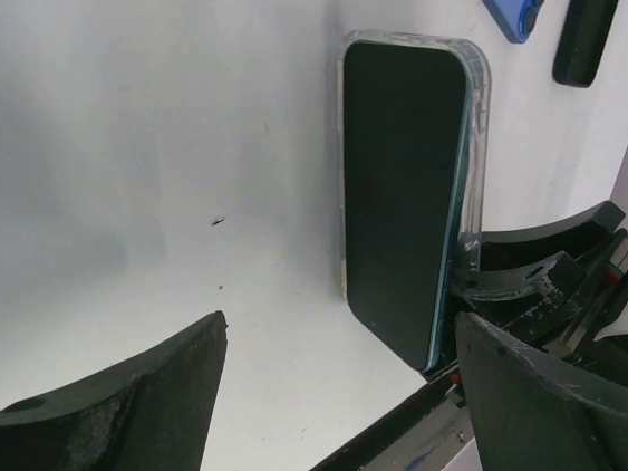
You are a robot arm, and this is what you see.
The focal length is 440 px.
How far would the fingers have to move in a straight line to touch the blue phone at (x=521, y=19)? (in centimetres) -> About 24.9 cm from the blue phone at (x=521, y=19).
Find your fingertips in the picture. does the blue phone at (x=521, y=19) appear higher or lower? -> In the picture, the blue phone at (x=521, y=19) appears higher than the fingertips.
